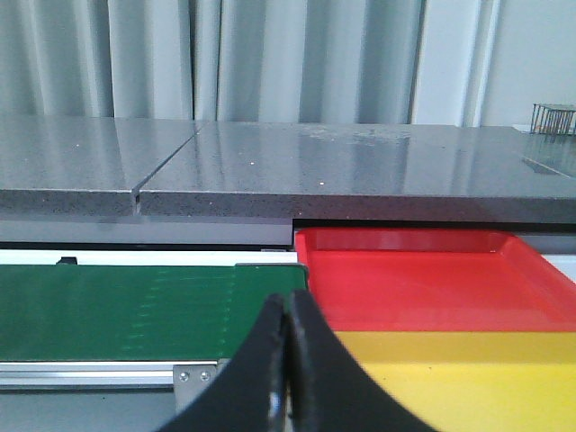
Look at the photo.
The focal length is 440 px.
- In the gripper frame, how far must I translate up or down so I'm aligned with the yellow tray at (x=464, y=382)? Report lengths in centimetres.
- Seen from the wrist camera, the yellow tray sits off the gripper axis vertically, at 22.5 centimetres down.
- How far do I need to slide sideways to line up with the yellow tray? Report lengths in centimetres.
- The sideways correction needed to align the end effector with the yellow tray is 16.0 centimetres to the right.
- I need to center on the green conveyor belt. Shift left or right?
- To reach the green conveyor belt, the hand has to go left.
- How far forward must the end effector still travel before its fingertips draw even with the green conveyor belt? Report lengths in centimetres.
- For the fingertips to be even with the green conveyor belt, the arm must advance 23.3 centimetres.
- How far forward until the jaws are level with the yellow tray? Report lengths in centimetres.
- Only counting the approach direction, the yellow tray is forward of the fingertip plane by 23.1 centimetres.
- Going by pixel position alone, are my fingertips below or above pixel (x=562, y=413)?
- The fingertips appear above pixel (x=562, y=413) in the image.
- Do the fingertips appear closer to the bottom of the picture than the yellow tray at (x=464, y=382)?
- No.
